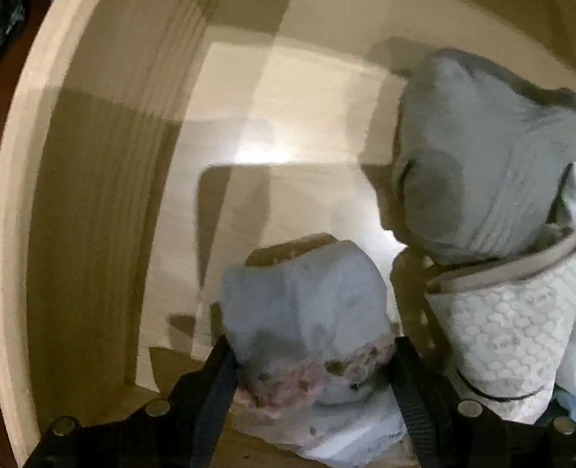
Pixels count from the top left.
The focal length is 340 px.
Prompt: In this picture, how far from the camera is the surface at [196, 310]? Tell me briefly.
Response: 12.7 centimetres or so.

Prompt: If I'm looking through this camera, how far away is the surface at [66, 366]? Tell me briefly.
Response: About 8.0 centimetres from the camera.

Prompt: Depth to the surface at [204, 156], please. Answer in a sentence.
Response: I'd estimate 12.2 centimetres.

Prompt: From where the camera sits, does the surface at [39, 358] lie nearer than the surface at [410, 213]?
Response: yes

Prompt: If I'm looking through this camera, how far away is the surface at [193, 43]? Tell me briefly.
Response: Close to 11.0 centimetres.

